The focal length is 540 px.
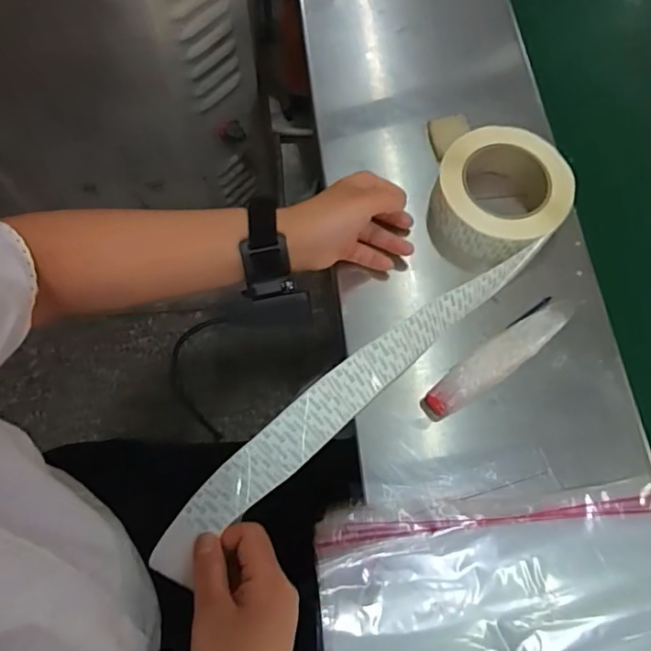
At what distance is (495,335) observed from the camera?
474 mm

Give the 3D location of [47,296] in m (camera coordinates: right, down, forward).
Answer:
(-0.193, -0.020, 0.375)

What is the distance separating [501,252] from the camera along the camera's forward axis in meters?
0.49

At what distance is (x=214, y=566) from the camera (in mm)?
334

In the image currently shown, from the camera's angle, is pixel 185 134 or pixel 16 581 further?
pixel 185 134

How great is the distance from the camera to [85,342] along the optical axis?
1183mm

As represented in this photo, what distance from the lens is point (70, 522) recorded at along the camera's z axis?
29.1cm

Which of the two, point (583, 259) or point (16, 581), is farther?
point (583, 259)

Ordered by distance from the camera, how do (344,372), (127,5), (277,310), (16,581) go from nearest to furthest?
(16,581)
(344,372)
(127,5)
(277,310)

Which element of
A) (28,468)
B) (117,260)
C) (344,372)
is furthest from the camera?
(344,372)

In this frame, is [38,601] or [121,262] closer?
[38,601]

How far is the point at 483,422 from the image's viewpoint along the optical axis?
457 mm

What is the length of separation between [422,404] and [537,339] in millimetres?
118

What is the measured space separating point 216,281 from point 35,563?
0.775 feet

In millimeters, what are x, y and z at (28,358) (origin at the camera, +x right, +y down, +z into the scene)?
(-631, 69, 1150)

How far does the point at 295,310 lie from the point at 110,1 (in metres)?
0.71

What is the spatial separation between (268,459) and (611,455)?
0.28 metres

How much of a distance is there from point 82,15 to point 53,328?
74.0 centimetres

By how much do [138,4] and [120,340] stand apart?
2.469ft

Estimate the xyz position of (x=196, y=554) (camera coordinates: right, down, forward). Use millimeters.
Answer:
(-83, 147, 348)

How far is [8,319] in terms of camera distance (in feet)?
1.01

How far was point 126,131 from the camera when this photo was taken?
0.78 meters

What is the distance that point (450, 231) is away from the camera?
1.619 ft
